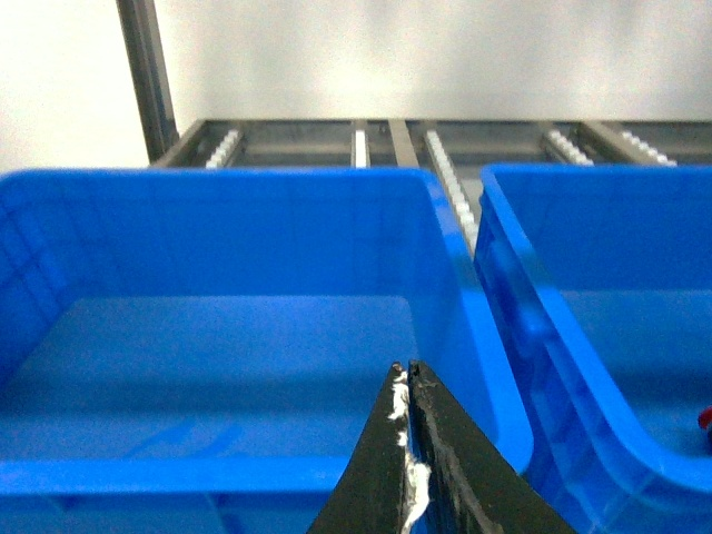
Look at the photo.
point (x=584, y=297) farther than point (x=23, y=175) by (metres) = 0.098
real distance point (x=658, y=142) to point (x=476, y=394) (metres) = 1.096
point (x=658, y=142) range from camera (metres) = 1.060
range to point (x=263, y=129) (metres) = 1.018
